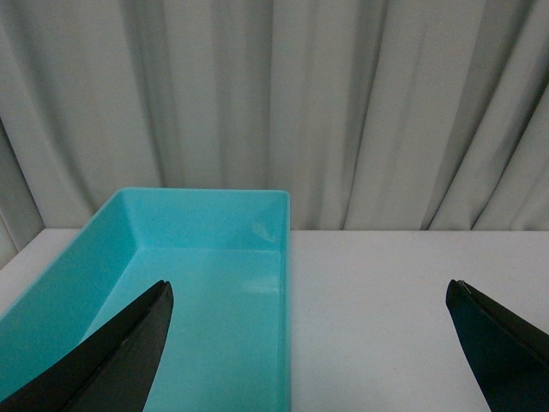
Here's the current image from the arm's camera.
<question>Must the end effector translate rightward to align with the teal bin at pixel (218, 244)?</question>
<answer>No.</answer>
<question>Estimate how much forward motion is left before the fingertips draw even with the teal bin. (in mm) A rough figure will do.</question>
<answer>342 millimeters in the pointing direction.</answer>
